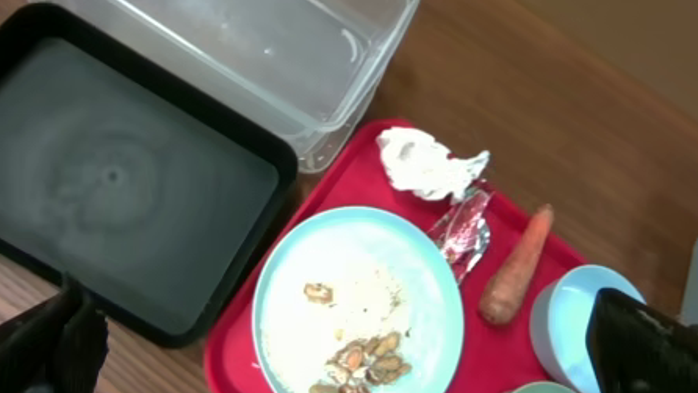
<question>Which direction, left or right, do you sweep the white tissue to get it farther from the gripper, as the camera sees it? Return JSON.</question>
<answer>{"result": "right"}</answer>
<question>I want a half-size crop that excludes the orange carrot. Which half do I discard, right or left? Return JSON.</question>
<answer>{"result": "right"}</answer>
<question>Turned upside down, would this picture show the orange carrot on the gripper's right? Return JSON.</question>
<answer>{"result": "no"}</answer>
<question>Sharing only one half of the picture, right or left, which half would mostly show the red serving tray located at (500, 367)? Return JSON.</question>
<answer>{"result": "right"}</answer>
